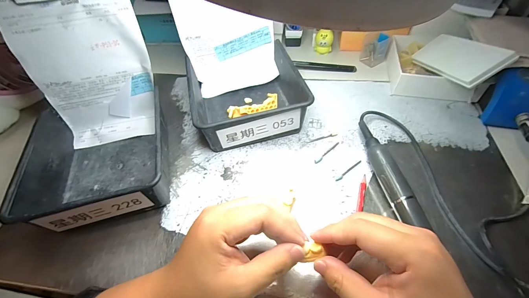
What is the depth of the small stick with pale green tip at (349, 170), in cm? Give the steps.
Endpoints: (335, 180), (361, 162)
True span ≈ 4.1 cm
Apparent span = sqrt((361 - 335)^2 + (180 - 162)^2) = 32 px
Focal length ≈ 250 px
Distance = focal length * true span / apparent span = 250 * 4.1 / 32 = 32.0 cm
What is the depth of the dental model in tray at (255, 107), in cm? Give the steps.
Endpoints: (227, 112), (277, 99)
True span ≈ 7.8 cm
Apparent span = sqrt((277 - 227)^2 + (112 - 99)^2) = 52 px
Distance = focal length * true span / apparent span = 250 * 7.8 / 52 = 37.5 cm
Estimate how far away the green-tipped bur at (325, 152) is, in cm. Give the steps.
Endpoints: (314, 162), (339, 142)
True span ≈ 4.5 cm
Apparent span = sqrt((339 - 314)^2 + (162 - 142)^2) = 32 px
Distance = focal length * true span / apparent span = 250 * 4.5 / 32 = 35.2 cm
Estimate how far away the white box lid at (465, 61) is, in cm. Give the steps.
Endpoints: (411, 57), (518, 55)
True span ≈ 15.7 cm
Apparent span = sqrt((518 - 411)^2 + (57 - 55)^2) = 107 px
Distance = focal length * true span / apparent span = 250 * 15.7 / 107 = 36.7 cm
